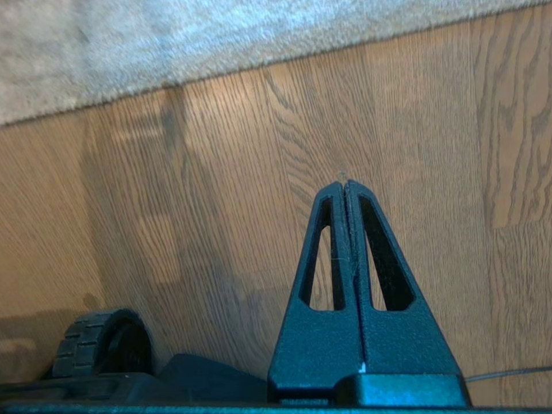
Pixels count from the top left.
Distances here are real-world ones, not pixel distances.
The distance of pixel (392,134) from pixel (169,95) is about 0.29 metres.
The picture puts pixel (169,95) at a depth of 0.48 metres.
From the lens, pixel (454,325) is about 0.52 metres away.
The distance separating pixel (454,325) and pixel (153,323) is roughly 0.45 metres.
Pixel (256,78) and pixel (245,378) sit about 0.41 metres from each other.
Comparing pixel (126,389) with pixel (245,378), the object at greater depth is pixel (245,378).
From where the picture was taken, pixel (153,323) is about 0.59 metres away.
